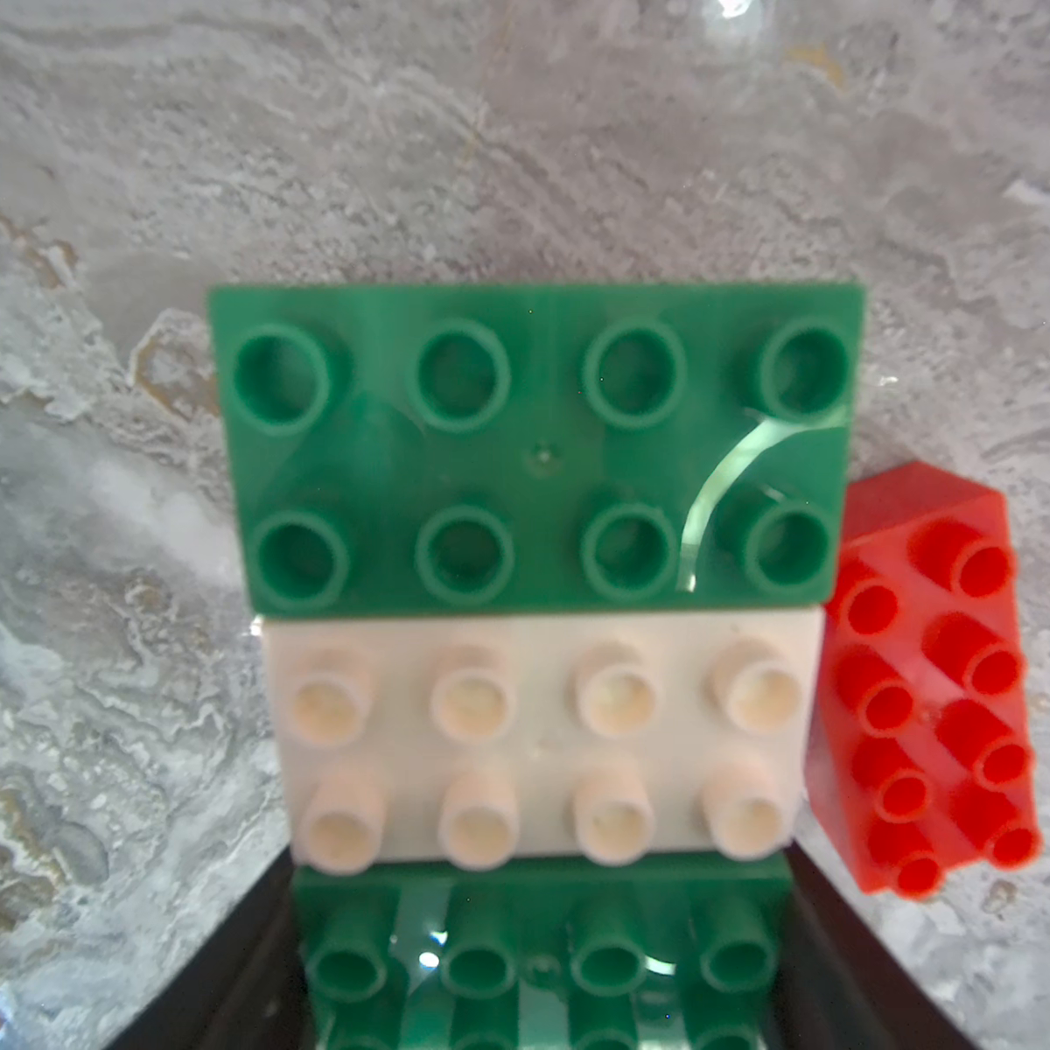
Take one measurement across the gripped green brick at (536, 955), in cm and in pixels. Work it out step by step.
Physical size ≈ 5.9 cm
Endpoints: (305, 963), (779, 947)
Apparent size = sqrt((779 - 305)^2 + (963 - 947)^2) = 474 px
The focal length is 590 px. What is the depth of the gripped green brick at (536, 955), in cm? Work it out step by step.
Depth = focal length * physical size / apparent size = 590 * 5.9 / 474 = 7.3 cm
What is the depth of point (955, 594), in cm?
8.4
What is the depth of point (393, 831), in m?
0.072
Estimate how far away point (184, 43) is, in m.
0.082
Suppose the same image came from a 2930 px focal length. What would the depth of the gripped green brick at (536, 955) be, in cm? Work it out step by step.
Depth = focal length * physical size / apparent size = 2930 * 5.9 / 474 = 36.5 cm
